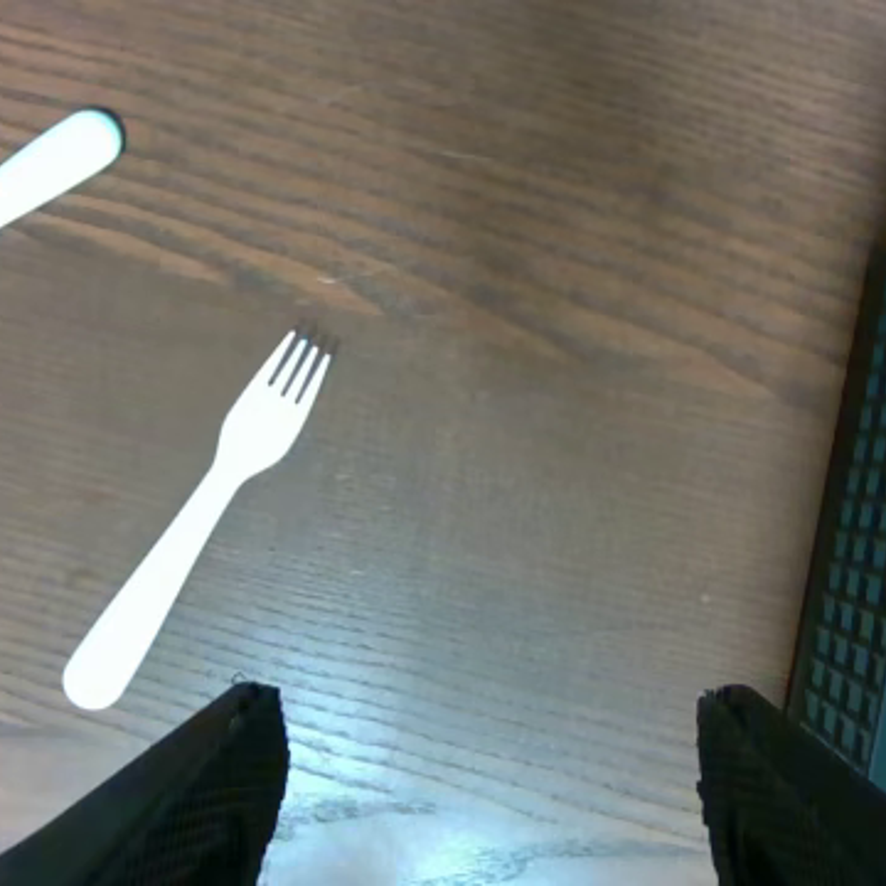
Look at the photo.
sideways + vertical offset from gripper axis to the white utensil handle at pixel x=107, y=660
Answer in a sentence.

Go 14.1 cm left and 13.4 cm down.

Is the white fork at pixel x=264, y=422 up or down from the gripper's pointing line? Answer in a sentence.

The gripper should go down.

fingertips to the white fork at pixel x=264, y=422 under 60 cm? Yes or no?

Yes

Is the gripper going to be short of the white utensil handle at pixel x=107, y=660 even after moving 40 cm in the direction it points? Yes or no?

No

